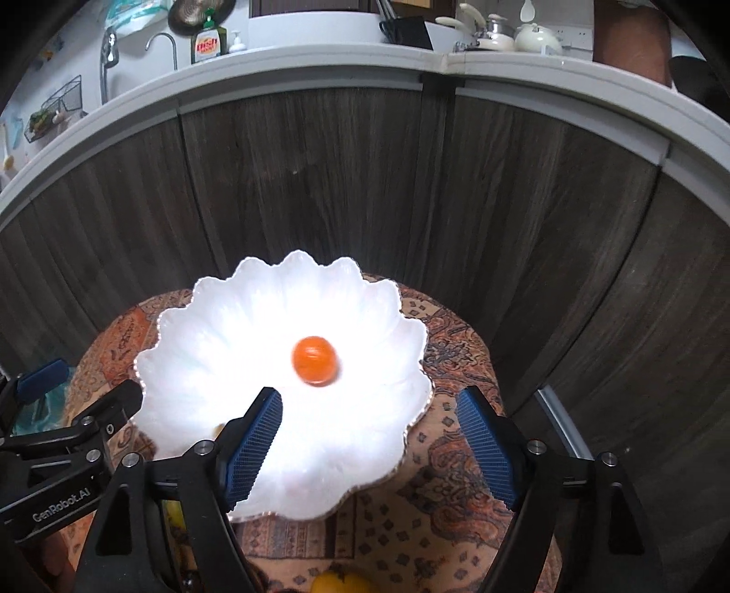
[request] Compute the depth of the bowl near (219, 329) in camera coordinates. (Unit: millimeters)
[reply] 299 millimetres.
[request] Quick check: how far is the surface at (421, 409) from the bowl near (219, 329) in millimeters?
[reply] 244 millimetres.
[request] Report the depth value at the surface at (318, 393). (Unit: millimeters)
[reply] 267 millimetres.
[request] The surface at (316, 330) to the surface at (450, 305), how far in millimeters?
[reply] 327 millimetres.
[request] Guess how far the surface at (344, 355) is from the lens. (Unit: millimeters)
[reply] 295 millimetres.
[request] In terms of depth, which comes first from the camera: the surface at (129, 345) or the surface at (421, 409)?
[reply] The surface at (421, 409).
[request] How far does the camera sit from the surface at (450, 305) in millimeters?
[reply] 551 millimetres.
